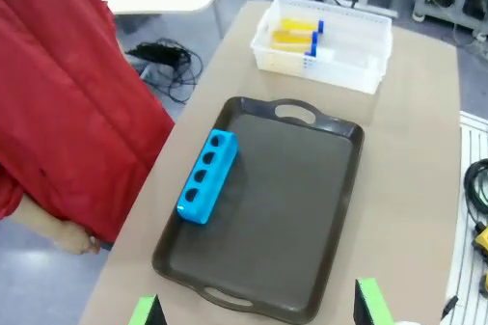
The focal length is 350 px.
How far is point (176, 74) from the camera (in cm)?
205.8
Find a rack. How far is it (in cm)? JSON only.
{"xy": [207, 175], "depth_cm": 59.8}
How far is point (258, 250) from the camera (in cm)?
58.5
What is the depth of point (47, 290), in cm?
159.1
